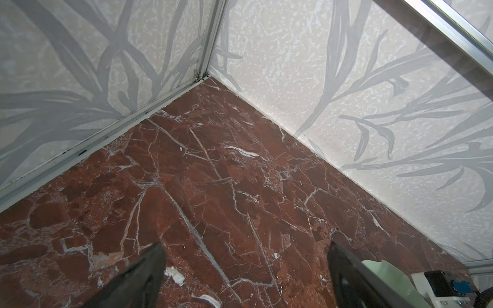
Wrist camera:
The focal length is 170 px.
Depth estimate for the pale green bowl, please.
~14.4 in
